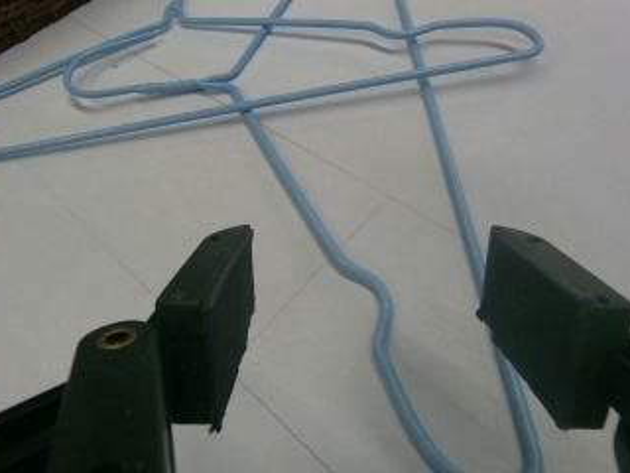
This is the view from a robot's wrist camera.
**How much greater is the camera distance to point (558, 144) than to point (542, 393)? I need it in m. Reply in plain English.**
The extra depth of point (558, 144) over point (542, 393) is 0.10 meters.

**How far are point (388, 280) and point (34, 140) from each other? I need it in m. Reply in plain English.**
In the real scene, point (388, 280) and point (34, 140) are separated by 0.21 meters, point to point.

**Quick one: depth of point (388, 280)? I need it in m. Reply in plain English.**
The scene depth at point (388, 280) is 0.16 meters.

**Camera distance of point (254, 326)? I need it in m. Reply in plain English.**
The depth of point (254, 326) is 0.16 meters.

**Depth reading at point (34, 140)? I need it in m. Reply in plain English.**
Measured from the camera, point (34, 140) is 0.24 meters away.

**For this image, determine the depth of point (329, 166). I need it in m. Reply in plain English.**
The scene depth at point (329, 166) is 0.19 meters.

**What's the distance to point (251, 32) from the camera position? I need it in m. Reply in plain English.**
The camera sees point (251, 32) at a depth of 0.26 meters.

